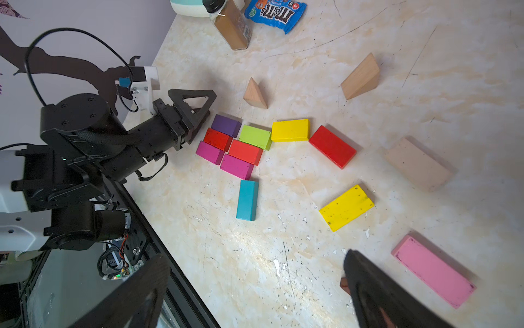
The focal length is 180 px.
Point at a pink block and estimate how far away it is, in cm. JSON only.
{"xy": [444, 280], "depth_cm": 18.7}
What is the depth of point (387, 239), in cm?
22.7
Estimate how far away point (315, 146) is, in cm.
27.7
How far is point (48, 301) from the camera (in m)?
0.560
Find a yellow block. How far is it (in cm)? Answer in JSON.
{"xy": [353, 202], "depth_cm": 23.8}
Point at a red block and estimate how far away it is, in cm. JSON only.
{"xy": [332, 146], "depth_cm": 26.5}
